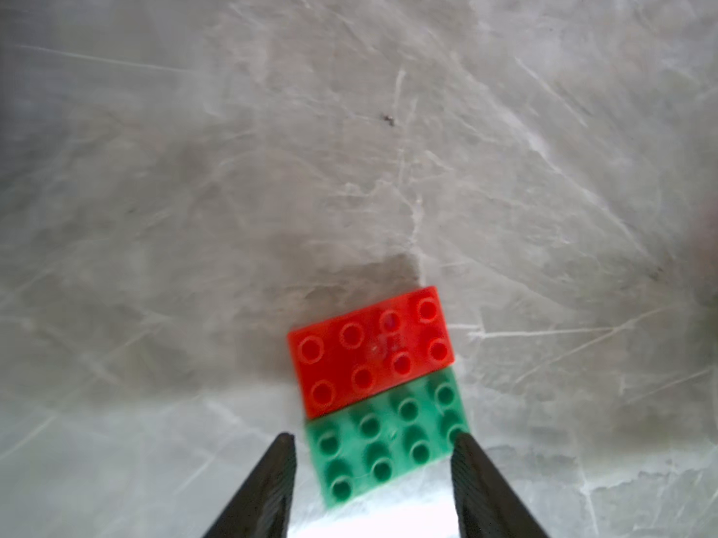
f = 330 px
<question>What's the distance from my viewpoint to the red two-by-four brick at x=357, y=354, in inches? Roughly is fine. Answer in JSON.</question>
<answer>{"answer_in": 5}</answer>
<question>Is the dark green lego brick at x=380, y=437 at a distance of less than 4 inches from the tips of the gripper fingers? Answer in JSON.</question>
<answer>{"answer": true}</answer>
